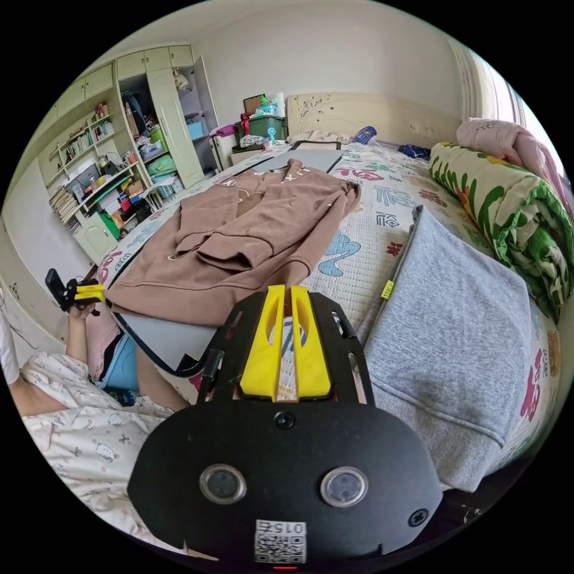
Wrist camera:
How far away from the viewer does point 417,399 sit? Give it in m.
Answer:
0.183 meters
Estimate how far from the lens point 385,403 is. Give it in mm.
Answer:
206 millimeters
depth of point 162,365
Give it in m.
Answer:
0.324 meters
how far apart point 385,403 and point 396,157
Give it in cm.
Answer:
229.6 centimeters
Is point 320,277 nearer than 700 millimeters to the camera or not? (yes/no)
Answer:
Yes
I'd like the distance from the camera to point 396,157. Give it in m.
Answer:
1.300 meters
